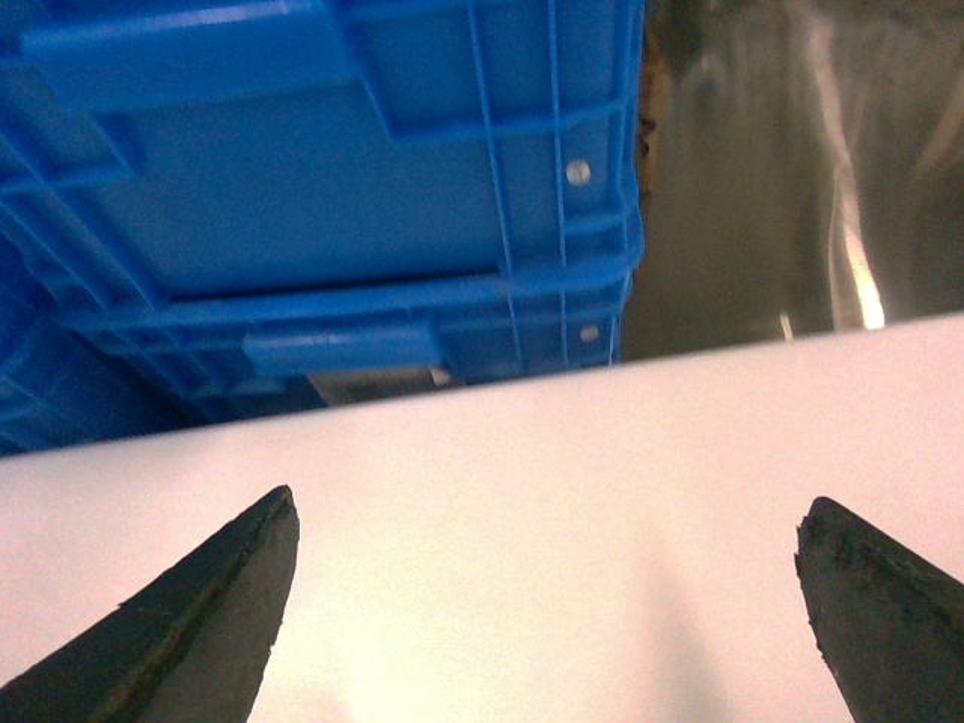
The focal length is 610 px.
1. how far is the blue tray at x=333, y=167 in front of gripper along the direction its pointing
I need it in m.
Around 0.183 m to go.
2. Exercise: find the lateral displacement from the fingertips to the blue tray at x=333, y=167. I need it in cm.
Around 7.8 cm to the left.
